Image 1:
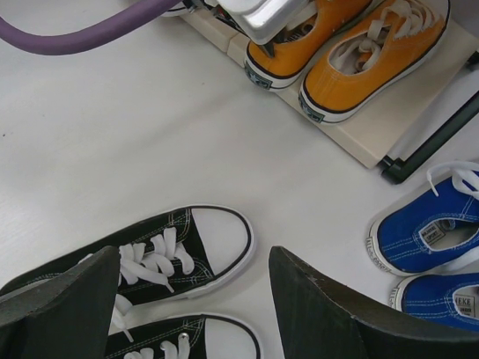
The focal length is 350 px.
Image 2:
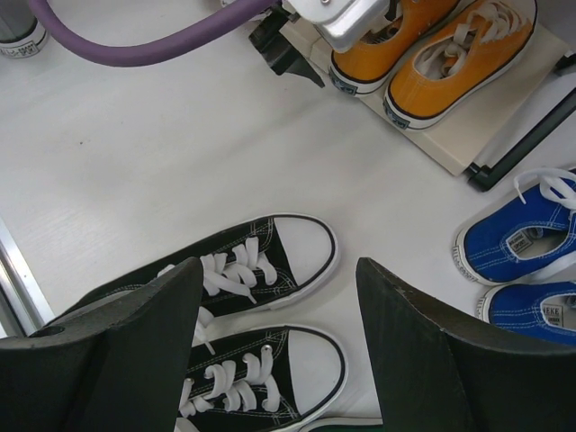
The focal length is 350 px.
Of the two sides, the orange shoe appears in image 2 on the right.
